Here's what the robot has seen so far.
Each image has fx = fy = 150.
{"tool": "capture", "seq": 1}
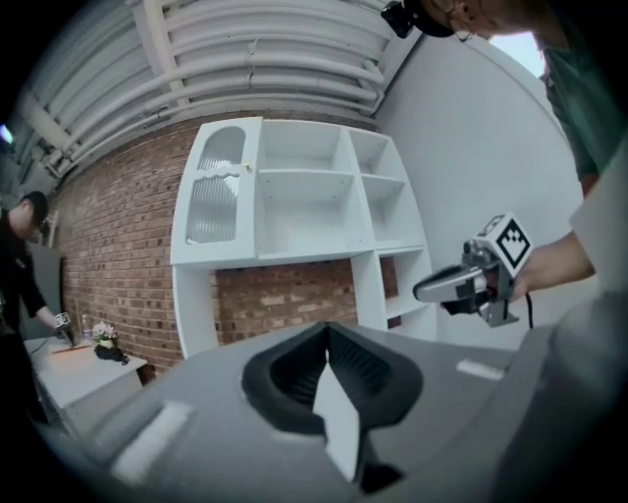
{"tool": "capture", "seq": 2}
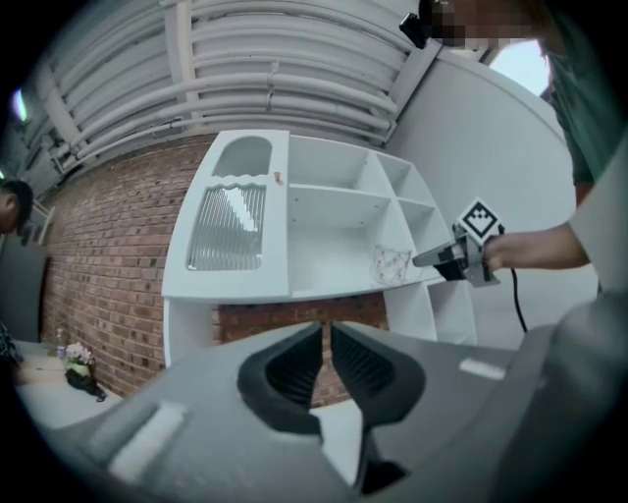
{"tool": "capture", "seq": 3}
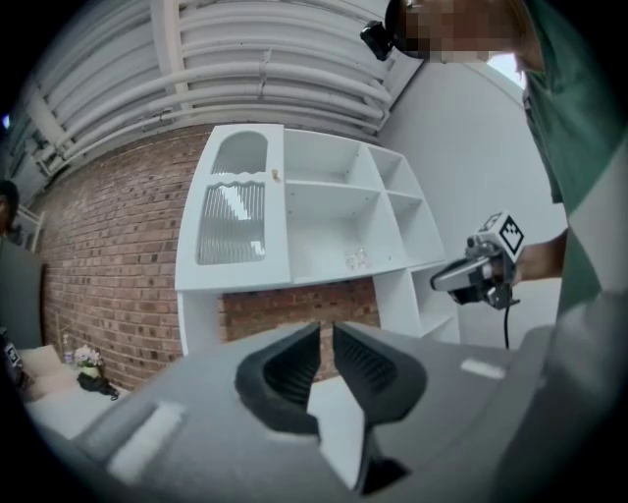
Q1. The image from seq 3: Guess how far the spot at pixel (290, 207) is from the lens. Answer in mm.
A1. 621 millimeters.

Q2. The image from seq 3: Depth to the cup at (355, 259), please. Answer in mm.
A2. 727 millimeters.

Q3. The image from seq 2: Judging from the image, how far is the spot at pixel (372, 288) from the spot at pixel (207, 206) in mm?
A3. 519 millimeters.

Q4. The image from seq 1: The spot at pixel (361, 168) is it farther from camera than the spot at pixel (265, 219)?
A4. Yep.

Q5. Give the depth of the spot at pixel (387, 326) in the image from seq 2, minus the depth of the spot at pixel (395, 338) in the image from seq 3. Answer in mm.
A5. 592 millimeters.

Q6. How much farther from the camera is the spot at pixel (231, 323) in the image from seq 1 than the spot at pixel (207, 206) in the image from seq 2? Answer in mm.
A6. 305 millimeters.

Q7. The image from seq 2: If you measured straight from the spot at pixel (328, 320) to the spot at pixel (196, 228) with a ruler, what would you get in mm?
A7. 597 millimeters.

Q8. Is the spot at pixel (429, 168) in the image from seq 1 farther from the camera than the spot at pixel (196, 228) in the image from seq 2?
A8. Yep.

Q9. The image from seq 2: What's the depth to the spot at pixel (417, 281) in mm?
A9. 442 millimeters.

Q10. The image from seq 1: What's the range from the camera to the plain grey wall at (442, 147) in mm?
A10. 697 millimeters.

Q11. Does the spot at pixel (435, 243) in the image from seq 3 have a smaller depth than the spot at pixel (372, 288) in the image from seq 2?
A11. Nope.

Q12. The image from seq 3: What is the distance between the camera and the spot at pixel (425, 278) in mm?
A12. 729 millimeters.

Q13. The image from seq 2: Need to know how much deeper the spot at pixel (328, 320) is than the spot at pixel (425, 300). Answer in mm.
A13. 190 millimeters.

